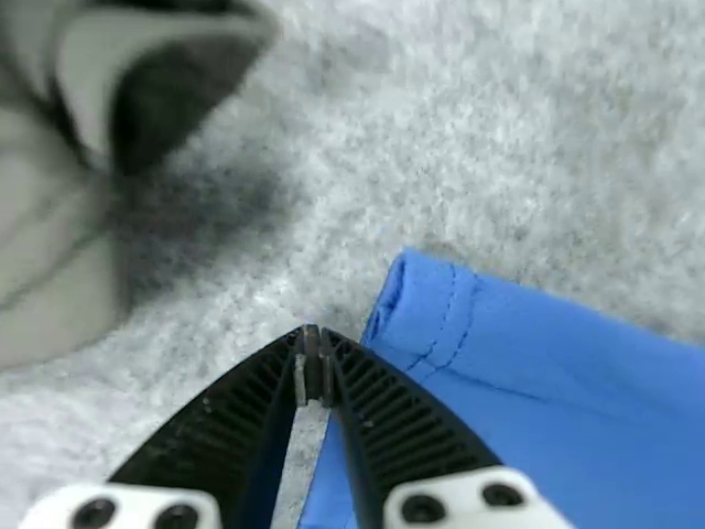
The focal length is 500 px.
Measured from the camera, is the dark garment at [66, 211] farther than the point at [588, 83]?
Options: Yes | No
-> No
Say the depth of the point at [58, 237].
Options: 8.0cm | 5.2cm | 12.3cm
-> 8.0cm
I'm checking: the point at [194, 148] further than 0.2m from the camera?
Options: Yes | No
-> No
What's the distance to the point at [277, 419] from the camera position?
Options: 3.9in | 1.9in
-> 3.9in
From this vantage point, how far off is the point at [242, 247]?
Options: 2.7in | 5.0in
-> 5.0in
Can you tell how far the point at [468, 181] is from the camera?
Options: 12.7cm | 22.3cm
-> 12.7cm
